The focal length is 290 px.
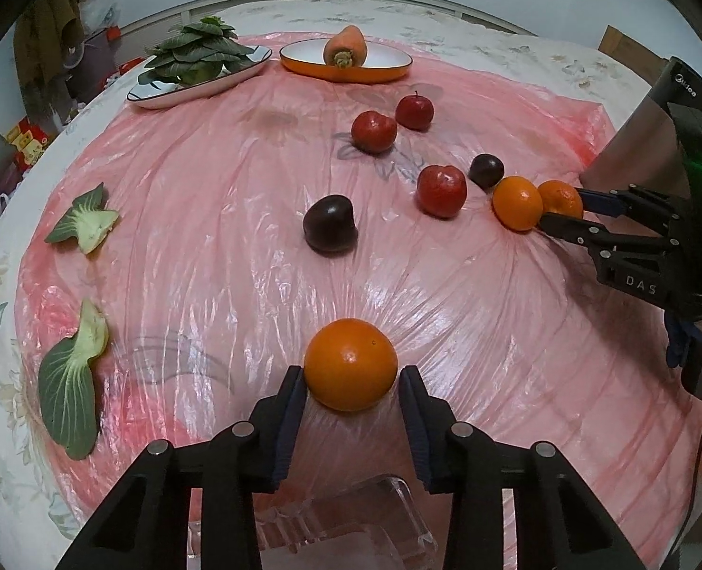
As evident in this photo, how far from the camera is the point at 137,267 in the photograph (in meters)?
0.13

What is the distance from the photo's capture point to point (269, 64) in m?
0.28

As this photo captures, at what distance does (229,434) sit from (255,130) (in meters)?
0.20

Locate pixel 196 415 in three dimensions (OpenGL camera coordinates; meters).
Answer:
(-0.066, -0.055, -0.103)

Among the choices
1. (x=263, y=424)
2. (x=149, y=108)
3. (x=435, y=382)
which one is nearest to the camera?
(x=263, y=424)

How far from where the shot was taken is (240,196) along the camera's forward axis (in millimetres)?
155

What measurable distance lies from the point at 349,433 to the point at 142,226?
15.9cm

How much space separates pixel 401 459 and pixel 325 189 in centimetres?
14.8

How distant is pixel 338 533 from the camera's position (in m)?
0.09

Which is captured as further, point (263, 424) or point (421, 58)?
point (421, 58)

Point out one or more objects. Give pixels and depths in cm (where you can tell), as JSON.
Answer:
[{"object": "carrot", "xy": [345, 59], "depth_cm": 23.9}, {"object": "clear plastic box", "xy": [349, 539]}, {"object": "steel kettle", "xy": [652, 135]}, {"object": "pink plastic sheet", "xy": [206, 225], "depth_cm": 14.3}, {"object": "lone orange", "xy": [349, 364], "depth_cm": 10.2}]

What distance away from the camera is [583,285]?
0.512 feet

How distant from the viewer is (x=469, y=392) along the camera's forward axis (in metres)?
0.12

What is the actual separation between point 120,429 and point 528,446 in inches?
7.57

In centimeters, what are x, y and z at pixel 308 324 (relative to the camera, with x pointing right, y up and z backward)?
(-1.9, -1.7, -12.8)

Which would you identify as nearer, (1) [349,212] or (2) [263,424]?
(2) [263,424]

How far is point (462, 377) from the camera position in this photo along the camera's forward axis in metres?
0.12

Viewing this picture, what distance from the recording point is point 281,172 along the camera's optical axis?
0.17 metres
